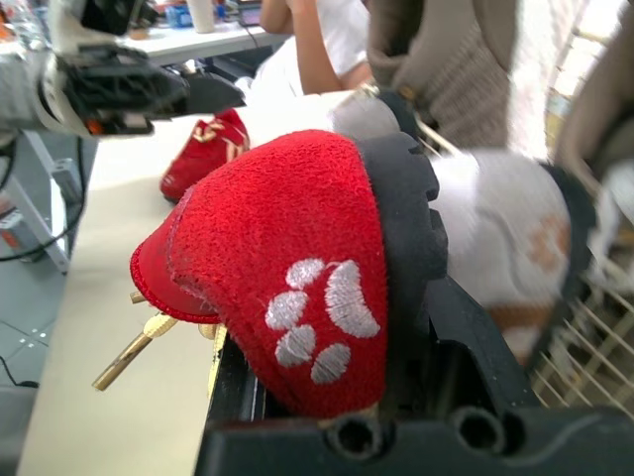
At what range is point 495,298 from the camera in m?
0.103

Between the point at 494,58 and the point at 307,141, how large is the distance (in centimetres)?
17.0

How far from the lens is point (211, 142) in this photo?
485mm

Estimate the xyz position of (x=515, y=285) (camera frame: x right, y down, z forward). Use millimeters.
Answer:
(54, 13, 102)

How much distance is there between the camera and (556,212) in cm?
10.5

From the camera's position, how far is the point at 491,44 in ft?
0.612

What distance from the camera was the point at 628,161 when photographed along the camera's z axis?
0.104 m

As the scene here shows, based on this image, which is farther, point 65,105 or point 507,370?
point 65,105

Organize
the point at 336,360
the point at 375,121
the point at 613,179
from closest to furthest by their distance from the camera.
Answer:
1. the point at 336,360
2. the point at 613,179
3. the point at 375,121

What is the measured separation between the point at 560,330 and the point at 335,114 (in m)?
0.147

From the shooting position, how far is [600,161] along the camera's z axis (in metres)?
0.110

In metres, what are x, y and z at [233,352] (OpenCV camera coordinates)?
(-0.014, 0.020, 0.065)

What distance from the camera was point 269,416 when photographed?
59 millimetres

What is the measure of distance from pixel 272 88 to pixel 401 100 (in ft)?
3.002

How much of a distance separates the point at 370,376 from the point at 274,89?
1076 mm

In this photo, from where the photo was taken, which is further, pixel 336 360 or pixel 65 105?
pixel 65 105

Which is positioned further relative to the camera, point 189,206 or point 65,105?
point 65,105

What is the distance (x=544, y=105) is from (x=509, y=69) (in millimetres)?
41

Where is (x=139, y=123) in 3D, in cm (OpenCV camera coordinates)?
(-12.8, -8.2, 27.8)

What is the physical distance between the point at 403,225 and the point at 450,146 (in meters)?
0.156

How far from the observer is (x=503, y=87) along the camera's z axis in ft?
0.655

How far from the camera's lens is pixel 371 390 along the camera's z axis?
6.2 centimetres

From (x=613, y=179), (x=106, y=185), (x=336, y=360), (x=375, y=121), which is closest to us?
(x=336, y=360)
